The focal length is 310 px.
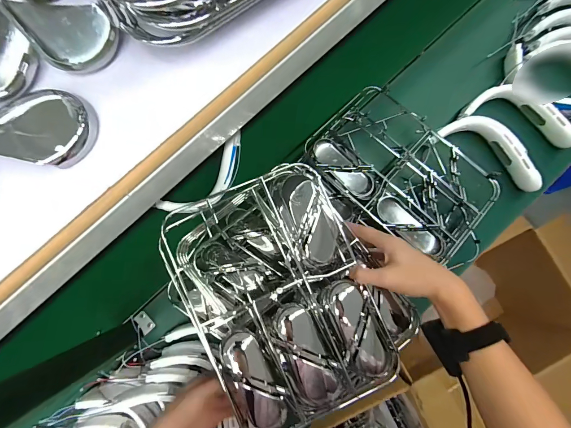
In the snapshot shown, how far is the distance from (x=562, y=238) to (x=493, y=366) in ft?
3.413

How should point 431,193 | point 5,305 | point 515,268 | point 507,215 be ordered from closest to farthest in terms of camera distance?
point 5,305 < point 431,193 < point 507,215 < point 515,268

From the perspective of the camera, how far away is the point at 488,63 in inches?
28.14

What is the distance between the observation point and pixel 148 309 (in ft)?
1.973

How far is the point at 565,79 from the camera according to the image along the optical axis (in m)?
0.697

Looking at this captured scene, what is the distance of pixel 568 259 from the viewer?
3.518ft

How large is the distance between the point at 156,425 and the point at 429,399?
84.5 centimetres

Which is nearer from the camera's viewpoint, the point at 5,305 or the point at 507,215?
the point at 5,305

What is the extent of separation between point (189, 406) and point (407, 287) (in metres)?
0.329

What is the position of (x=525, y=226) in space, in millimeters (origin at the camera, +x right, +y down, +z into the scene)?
(800, 42, 1091)

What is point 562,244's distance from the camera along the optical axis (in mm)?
1105

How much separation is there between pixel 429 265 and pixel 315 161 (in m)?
0.280

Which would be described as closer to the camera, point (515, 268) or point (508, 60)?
point (508, 60)

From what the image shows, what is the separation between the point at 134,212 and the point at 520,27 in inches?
36.28

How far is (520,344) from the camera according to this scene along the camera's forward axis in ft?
4.781

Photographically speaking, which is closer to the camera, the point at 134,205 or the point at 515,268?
the point at 134,205

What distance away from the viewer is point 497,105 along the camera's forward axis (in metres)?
0.721

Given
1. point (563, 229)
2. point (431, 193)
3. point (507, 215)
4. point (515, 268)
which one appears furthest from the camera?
point (515, 268)

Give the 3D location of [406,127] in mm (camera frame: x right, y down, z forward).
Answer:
(260, -189, 697)

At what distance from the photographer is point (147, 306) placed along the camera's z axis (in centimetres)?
60.3

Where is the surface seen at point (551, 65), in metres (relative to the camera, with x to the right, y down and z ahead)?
(0.558, -0.313, 0.695)

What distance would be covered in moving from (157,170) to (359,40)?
70.5cm

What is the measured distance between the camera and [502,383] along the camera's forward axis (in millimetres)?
343
